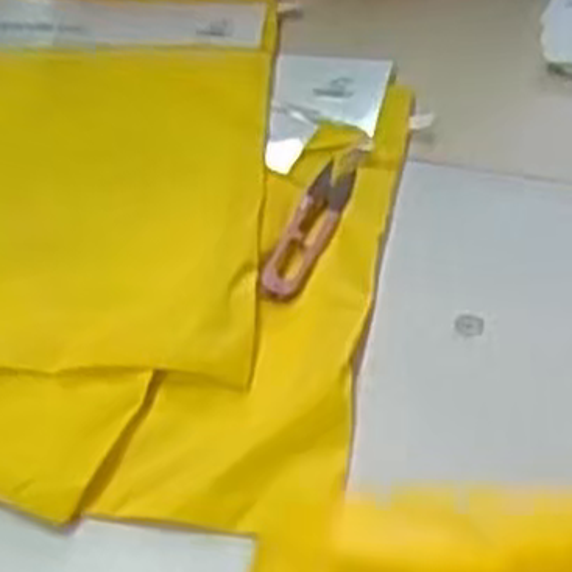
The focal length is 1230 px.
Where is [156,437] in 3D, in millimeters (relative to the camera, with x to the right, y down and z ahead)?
(-63, 73, 592)

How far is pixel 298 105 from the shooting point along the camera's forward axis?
0.76 meters

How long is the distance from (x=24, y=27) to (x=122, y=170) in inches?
5.74

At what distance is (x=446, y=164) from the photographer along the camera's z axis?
0.71 meters

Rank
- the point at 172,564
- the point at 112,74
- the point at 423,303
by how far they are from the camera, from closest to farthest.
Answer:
1. the point at 172,564
2. the point at 423,303
3. the point at 112,74

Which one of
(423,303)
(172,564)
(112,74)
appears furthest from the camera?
(112,74)

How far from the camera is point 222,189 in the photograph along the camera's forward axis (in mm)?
679

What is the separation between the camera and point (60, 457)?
1.839 ft

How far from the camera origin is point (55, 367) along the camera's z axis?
60.9 cm

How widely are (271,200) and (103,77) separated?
0.502 ft

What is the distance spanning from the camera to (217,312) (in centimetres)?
62.7

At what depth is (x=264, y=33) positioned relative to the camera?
806 mm

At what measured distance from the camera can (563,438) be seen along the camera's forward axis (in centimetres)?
62.6

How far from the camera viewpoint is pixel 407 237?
655 millimetres

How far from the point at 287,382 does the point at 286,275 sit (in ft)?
0.24

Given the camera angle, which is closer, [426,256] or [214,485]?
[214,485]

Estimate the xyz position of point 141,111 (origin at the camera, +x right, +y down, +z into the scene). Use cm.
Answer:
(-8.5, -10.2, 72.9)

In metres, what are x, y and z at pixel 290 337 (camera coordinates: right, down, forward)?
(0.002, 0.026, 0.617)

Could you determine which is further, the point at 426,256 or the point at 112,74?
the point at 112,74

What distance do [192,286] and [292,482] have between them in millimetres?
126

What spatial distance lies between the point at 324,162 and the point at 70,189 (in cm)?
14.3

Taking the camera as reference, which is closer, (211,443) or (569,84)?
(211,443)

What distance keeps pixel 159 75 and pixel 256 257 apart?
0.547 feet
